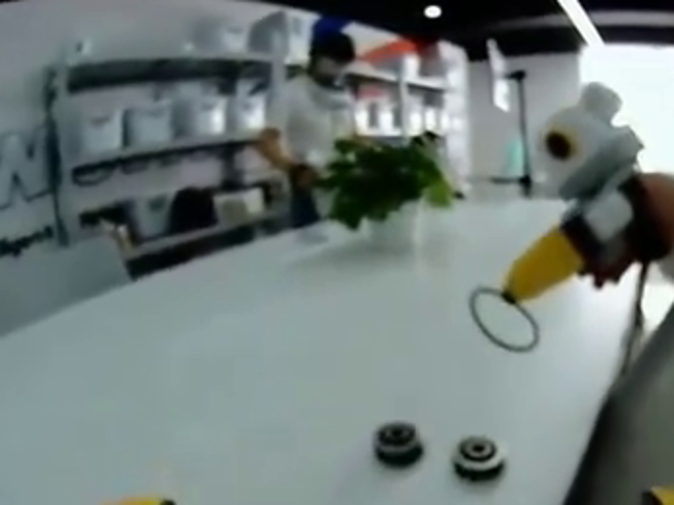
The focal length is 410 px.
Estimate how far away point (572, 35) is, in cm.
419.0
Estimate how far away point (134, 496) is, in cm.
29.0
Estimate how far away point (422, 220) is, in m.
1.503
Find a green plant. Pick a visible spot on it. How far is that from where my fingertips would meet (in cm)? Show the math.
Where the fingertips would meet: pixel (412, 503), depth ≈ 11.6 cm
Green plant: pixel (371, 181), depth ≈ 97.0 cm
Forward = object depth - fingertip depth = 97.0 - 11.6 = 85.4 cm
Right of the fingertips ≈ -7.4 cm
Down from the fingertips ≈ -37.2 cm
Distance = √(forward² + right² + down²) = √(85.4² + (-7.4)² + (-37.2)²) = 93.4 cm
